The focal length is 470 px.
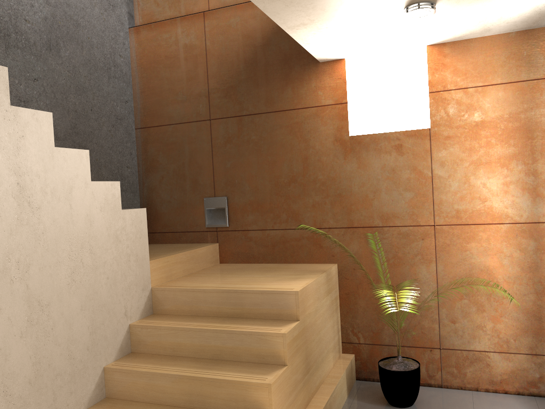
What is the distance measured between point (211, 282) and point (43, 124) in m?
1.47

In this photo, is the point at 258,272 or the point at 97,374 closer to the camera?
the point at 97,374

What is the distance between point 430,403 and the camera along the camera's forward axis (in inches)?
129

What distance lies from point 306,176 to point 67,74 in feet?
6.64

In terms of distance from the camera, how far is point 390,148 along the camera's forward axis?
3.57 m

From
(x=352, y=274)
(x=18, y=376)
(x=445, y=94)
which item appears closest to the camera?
(x=18, y=376)

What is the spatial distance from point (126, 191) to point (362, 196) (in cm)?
209

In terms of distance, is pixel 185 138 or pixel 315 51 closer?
pixel 315 51

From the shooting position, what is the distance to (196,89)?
13.6ft

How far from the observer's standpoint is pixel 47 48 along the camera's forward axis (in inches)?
137

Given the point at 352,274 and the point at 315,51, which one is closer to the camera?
the point at 315,51

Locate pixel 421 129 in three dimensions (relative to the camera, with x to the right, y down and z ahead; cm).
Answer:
(110, -55, 348)

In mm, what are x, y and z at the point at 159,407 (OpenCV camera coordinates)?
(-617, 1108, 2576)

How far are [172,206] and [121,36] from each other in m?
1.60

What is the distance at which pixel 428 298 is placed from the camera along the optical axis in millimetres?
3513

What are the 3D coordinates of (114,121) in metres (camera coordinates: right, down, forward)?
(-1.38, -0.73, 4.12)

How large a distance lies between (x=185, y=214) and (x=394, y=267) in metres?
1.87

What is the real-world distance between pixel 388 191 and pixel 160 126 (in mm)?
2119

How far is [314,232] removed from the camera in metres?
3.81

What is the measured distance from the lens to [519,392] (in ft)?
10.9

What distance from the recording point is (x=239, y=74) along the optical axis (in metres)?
3.98

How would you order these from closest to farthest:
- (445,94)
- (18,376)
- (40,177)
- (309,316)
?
1. (18,376)
2. (40,177)
3. (309,316)
4. (445,94)

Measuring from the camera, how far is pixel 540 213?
10.6 feet
